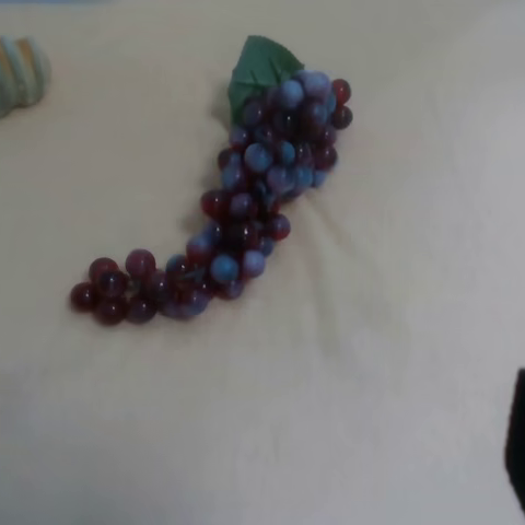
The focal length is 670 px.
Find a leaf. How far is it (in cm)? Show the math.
Location: (265, 65)
Endpoints: (227, 93), (282, 46)
Span in pixels = sqrt((282 - 227)^2 + (93 - 46)^2) = 72 px
Actual span: about 5.1 cm
Distance = focal length * actual span / span in pixels = 670 * 5.1 / 72 = 47.5 cm
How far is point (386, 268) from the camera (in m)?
0.442
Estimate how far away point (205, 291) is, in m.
0.421
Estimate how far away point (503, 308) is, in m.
0.424
